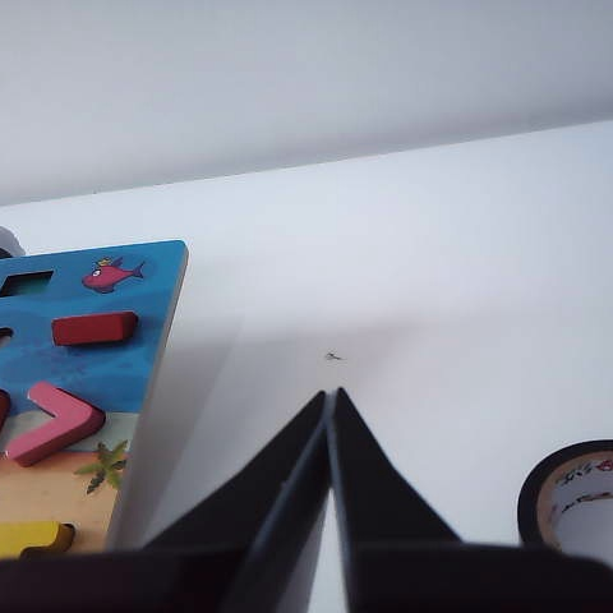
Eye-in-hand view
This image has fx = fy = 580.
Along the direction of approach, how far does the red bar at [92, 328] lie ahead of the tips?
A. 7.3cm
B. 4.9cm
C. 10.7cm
C
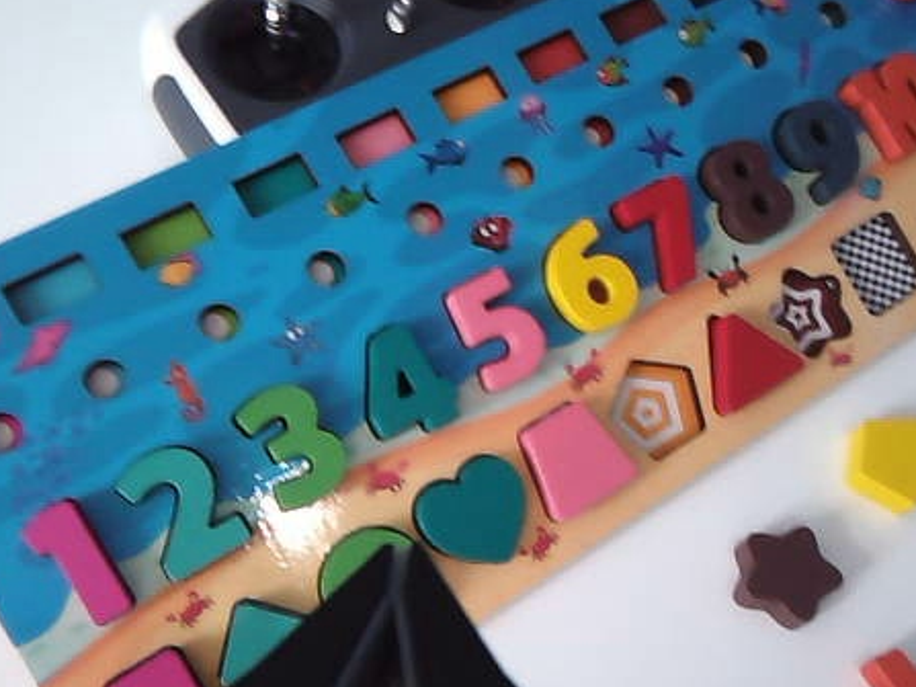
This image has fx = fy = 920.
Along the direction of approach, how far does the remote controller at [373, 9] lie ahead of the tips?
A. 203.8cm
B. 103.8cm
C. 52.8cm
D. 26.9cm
D
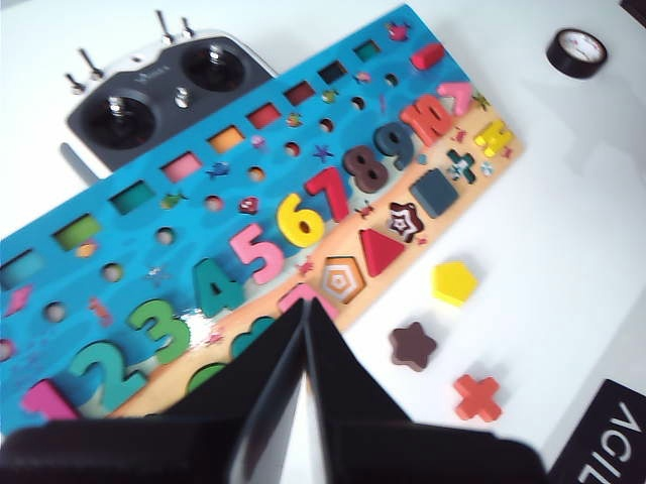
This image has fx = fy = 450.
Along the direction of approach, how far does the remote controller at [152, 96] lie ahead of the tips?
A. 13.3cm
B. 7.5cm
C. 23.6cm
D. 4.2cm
C
